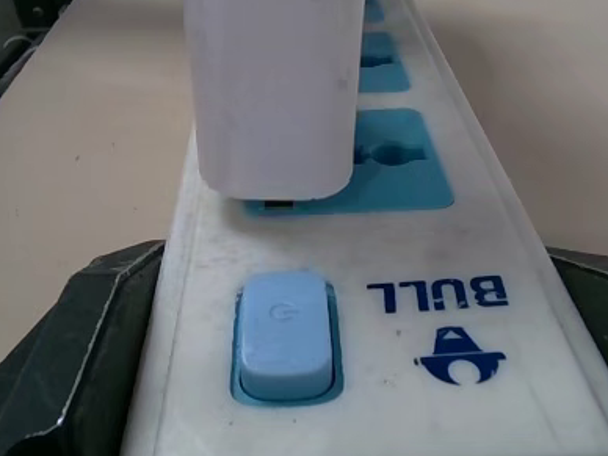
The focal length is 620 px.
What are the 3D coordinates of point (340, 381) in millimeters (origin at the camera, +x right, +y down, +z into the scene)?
(4, 18, 71)

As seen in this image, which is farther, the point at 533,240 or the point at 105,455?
the point at 533,240

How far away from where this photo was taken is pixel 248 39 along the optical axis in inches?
2.90

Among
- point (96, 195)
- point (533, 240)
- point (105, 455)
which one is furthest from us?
point (96, 195)

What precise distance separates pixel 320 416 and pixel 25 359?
0.03 m

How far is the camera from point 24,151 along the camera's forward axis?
0.624 ft

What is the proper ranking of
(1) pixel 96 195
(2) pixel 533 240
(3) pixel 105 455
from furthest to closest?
(1) pixel 96 195, (2) pixel 533 240, (3) pixel 105 455

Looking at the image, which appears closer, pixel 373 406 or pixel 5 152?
pixel 373 406

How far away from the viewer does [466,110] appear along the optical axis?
12.3 cm

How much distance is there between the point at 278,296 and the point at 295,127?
2.2cm

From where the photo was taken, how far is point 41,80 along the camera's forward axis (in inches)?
9.04

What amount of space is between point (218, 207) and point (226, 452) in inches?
1.64

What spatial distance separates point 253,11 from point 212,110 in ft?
0.05

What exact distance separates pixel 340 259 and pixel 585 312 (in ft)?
0.11

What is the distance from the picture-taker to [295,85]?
0.08m

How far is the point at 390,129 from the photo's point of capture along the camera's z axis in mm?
116

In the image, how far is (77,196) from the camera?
0.562 feet

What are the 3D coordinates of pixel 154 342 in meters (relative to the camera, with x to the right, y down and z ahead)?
(-0.018, 0.014, 0.077)

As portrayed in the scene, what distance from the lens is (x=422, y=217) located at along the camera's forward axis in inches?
3.67

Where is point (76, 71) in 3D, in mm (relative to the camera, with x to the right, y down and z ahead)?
(-88, -61, 236)

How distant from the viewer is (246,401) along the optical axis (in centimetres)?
7.0

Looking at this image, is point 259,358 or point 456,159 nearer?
point 259,358

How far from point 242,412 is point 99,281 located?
26mm
